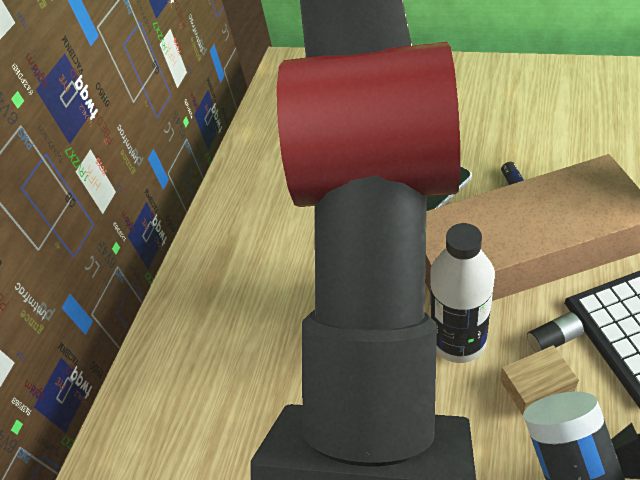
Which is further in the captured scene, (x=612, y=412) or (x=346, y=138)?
(x=612, y=412)

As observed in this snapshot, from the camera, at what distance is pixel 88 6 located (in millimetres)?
710

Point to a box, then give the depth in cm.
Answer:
(547,224), 67.1 cm

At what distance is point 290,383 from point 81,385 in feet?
0.944

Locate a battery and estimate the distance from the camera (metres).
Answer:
(555, 332), 0.629 metres

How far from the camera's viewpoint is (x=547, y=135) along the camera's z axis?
0.835 metres

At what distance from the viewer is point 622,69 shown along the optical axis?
0.893 meters

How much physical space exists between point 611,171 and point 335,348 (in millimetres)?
596

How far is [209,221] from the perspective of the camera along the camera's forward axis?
82.9 centimetres

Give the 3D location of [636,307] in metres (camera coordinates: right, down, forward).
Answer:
(0.326, 0.070, 0.642)

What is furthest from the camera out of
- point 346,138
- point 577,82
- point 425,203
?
point 577,82

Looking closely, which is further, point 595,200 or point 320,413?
point 595,200

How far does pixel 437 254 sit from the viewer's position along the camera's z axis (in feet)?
2.191

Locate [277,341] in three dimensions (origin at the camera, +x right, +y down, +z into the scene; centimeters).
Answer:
(-4.8, 11.4, 70.0)

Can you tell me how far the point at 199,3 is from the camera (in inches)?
37.57

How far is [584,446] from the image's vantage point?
1.487 ft

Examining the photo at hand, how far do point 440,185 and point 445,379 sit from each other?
46.7 cm

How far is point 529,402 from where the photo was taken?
1.923 feet

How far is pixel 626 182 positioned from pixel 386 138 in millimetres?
584
